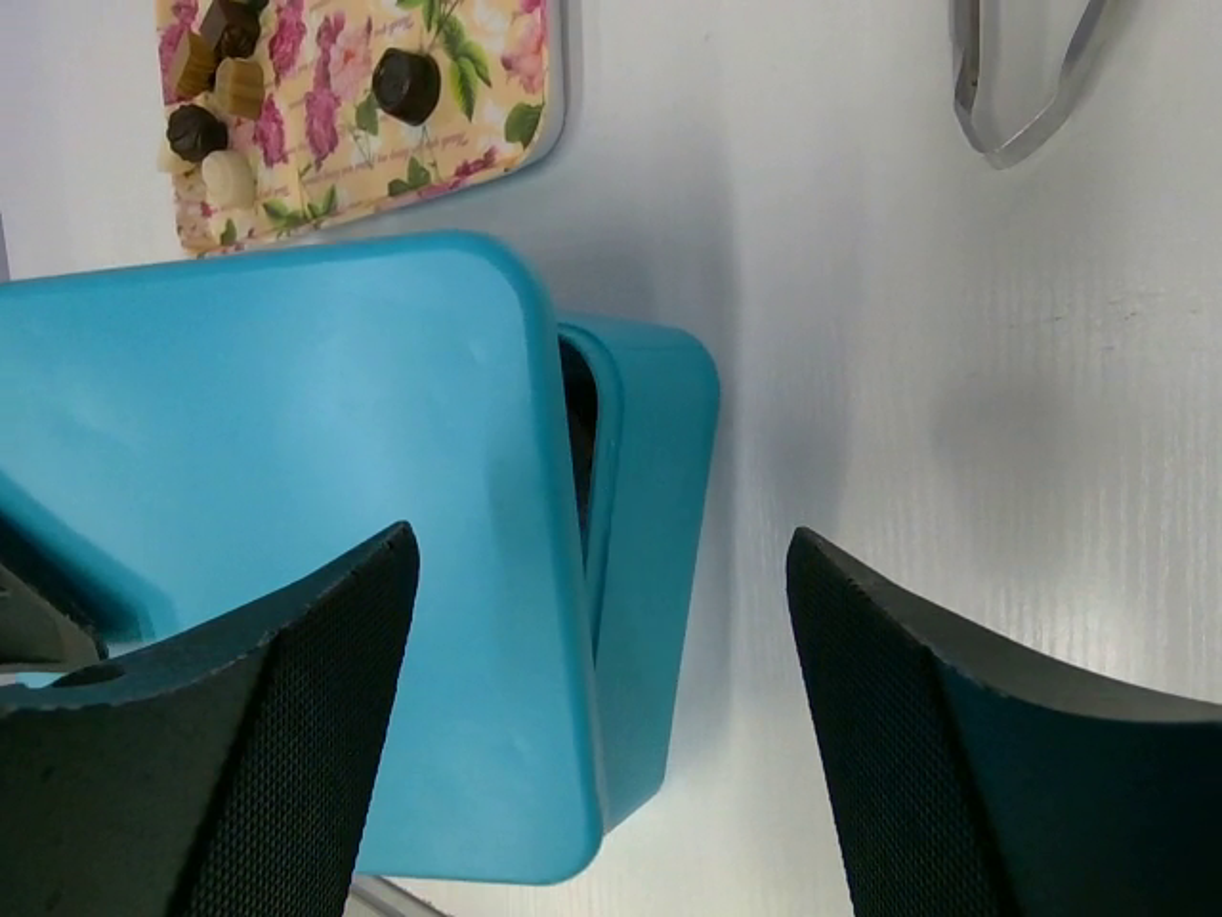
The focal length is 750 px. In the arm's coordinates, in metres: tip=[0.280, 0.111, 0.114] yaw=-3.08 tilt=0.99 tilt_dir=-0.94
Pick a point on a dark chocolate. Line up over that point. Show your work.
Dark chocolate: at (197, 132)
Going straight down, the gripper lands at: (810, 494)
Gap right in the image ≈ -0.336 m
Gap up in the image ≈ 0.165 m
Image right, in the arm's axes = (cos(yaw), sin(yaw)) = (cos(-3.08), sin(-3.08)) = (-0.998, -0.062)
Image up, in the arm's axes = (-sin(yaw), cos(yaw)) = (0.062, -0.998)
Move = gap right · image right + gap up · image up = -0.336 · (-0.998, -0.062) + 0.165 · (0.062, -0.998) = (0.346, -0.144) m
Goal = tip + move = (0.280, 0.111) + (0.346, -0.144) = (0.626, -0.033) m
Distance to move = √(0.346² + (-0.144)²) = 0.375 m
Lined up to begin with (within 0.02 m)? 0.375 ≥ 0.02, so no
